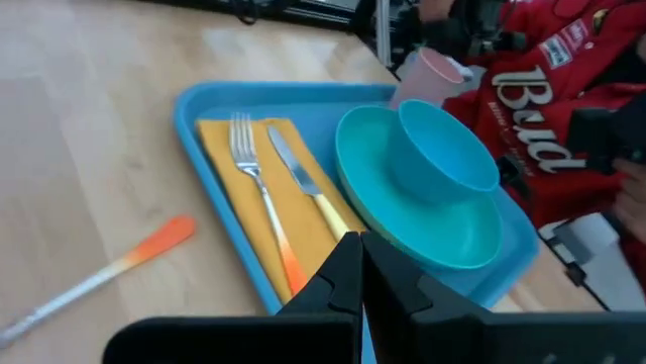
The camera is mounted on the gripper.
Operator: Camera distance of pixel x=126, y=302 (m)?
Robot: About 0.217 meters from the camera.
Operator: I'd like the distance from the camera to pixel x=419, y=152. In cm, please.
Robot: Depth: 34.4 centimeters.
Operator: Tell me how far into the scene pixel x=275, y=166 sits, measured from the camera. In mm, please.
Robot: 346 millimeters.
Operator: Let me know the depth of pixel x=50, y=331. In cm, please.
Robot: Close to 19.0 centimeters.
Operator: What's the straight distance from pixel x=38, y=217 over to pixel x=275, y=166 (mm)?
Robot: About 194 millimeters.
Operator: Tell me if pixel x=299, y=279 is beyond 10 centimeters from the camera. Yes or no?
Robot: Yes
